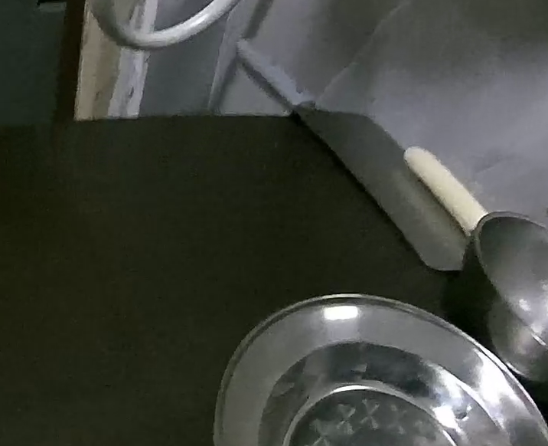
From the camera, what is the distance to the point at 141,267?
10.36 inches

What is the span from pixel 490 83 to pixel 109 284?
0.281m

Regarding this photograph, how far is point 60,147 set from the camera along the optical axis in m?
0.322

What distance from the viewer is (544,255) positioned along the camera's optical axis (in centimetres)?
31.2

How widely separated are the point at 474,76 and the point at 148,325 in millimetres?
283

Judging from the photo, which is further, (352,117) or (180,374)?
(352,117)

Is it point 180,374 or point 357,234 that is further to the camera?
point 357,234

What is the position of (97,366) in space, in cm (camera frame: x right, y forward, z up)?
(-6.9, 21.2, -5.6)

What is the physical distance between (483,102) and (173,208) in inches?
8.84

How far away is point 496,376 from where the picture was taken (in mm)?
238

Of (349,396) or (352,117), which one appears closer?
(349,396)

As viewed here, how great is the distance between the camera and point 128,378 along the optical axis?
212mm

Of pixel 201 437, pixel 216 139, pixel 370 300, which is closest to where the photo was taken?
pixel 201 437

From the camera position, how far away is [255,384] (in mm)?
204

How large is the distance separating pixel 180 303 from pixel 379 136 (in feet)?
0.812

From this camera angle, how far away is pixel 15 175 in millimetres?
291

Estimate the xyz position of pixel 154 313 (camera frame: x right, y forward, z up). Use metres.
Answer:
(-0.052, 0.242, -0.039)

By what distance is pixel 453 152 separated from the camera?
1.316 feet

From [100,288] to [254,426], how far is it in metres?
0.097

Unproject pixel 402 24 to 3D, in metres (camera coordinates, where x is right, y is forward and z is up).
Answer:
(0.103, 0.421, 0.156)

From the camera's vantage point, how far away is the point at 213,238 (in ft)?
0.966

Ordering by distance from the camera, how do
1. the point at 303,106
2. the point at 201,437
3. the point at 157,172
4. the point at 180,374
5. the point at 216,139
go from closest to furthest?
the point at 201,437
the point at 180,374
the point at 157,172
the point at 216,139
the point at 303,106

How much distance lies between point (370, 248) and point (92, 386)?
185 mm
